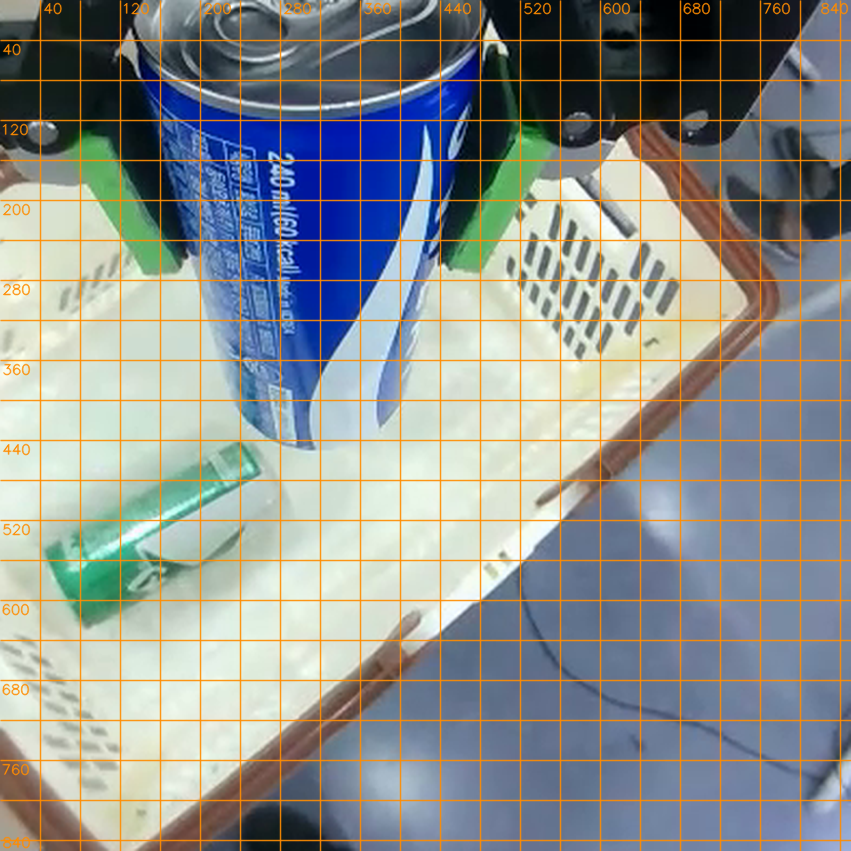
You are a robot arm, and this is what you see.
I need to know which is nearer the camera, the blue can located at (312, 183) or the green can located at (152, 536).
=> the blue can
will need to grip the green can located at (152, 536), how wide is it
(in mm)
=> roughly 46 mm
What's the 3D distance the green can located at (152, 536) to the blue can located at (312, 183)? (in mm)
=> roughly 330 mm
